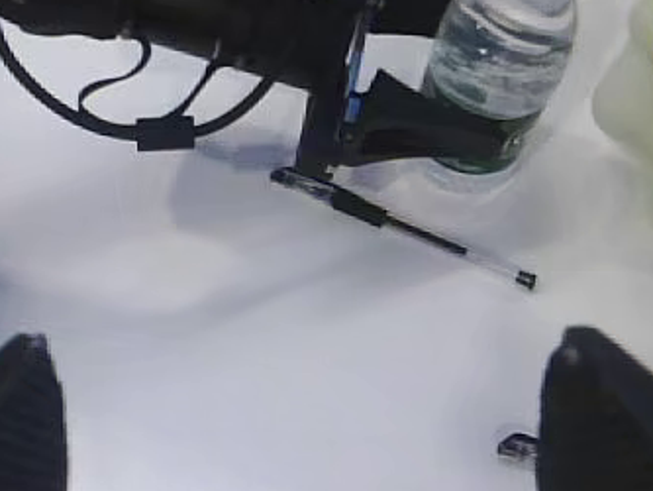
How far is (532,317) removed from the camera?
0.486 meters

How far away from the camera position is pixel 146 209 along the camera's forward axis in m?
0.537

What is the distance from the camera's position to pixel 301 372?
0.482m

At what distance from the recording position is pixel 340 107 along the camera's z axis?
16.20 inches

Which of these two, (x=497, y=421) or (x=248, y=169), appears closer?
(x=497, y=421)

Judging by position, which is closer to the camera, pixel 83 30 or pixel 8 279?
pixel 83 30

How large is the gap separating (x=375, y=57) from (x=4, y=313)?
0.258 metres

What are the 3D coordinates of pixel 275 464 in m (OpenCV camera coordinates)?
(-0.024, 0.101, 0.461)

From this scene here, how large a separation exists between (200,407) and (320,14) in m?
0.201

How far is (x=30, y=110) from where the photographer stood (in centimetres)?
58.0

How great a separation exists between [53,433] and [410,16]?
36.8cm

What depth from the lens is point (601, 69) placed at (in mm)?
559

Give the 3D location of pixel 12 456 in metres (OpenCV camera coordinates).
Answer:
(-0.032, 0.021, 0.101)

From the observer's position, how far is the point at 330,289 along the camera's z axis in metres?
0.503

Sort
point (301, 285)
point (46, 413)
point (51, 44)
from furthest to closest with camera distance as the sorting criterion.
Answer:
point (51, 44), point (301, 285), point (46, 413)

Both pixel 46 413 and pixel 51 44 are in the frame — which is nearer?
pixel 46 413

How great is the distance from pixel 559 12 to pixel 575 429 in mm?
312

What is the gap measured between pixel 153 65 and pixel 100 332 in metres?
0.180

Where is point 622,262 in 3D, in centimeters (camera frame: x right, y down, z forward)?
(15.0, 0.8, 49.7)

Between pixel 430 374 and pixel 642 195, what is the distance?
152mm

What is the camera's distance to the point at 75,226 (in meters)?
0.536

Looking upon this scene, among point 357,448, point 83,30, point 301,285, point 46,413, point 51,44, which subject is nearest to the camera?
point 46,413

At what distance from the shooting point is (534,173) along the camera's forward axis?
52.8 cm
